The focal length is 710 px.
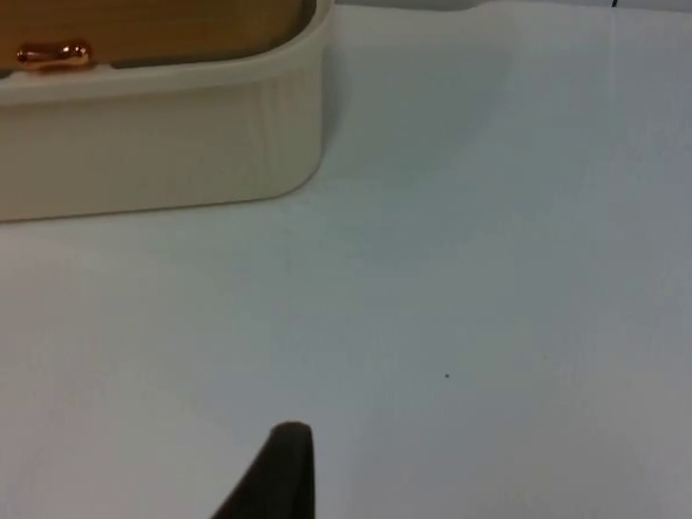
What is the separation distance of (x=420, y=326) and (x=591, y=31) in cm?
39.3

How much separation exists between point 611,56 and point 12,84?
50.2 cm

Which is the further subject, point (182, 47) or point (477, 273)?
point (477, 273)

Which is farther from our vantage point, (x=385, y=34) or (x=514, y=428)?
(x=385, y=34)

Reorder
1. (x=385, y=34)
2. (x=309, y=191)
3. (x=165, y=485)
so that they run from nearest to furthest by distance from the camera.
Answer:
(x=165, y=485)
(x=309, y=191)
(x=385, y=34)

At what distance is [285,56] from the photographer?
45.1 cm

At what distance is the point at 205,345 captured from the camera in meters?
0.458

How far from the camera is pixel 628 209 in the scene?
0.528 meters

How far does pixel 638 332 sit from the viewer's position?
452 millimetres

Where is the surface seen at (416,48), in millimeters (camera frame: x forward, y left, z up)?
(687, -67, 200)

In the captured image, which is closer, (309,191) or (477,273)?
(477,273)

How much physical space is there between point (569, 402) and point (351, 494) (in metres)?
0.139

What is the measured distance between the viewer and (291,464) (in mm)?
96

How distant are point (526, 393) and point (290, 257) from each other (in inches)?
7.38

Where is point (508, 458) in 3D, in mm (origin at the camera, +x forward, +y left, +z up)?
(396, -90, -111)

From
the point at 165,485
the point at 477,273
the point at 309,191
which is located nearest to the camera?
the point at 165,485

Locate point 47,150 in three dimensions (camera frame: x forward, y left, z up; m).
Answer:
(0.479, 0.198, 0.072)

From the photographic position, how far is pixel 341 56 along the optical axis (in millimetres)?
684

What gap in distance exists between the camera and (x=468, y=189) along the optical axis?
0.551 m

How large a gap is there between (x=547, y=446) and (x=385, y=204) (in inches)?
8.69

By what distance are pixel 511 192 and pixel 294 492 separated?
19.03 inches

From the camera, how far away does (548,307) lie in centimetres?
46.8

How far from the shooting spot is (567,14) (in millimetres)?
713
